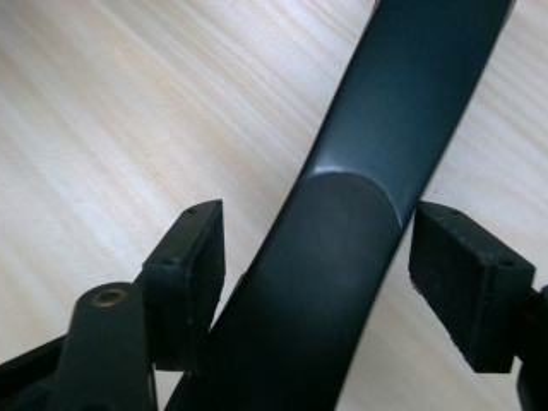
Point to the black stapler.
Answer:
(369, 196)

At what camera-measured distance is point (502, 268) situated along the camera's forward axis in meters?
0.067

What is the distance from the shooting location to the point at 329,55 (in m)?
0.190

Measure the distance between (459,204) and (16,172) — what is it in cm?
22.4

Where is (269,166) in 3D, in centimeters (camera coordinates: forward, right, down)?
(18.5, -0.2, -1.9)

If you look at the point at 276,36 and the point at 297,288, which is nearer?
the point at 297,288

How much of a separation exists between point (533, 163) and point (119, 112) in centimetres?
20.8

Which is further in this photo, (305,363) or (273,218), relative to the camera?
(273,218)

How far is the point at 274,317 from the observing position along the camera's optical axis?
83 mm

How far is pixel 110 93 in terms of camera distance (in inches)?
7.83

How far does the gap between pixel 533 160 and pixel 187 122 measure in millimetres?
171

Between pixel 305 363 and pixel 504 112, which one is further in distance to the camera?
pixel 504 112

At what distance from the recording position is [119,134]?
19.5 cm

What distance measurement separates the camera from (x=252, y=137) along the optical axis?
18.8 cm

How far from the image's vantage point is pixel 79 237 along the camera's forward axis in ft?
0.621

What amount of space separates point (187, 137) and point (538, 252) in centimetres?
17.7

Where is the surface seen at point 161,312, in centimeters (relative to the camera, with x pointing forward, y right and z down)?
(7.2, -2.1, 2.1)

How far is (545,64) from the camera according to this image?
17.9 centimetres
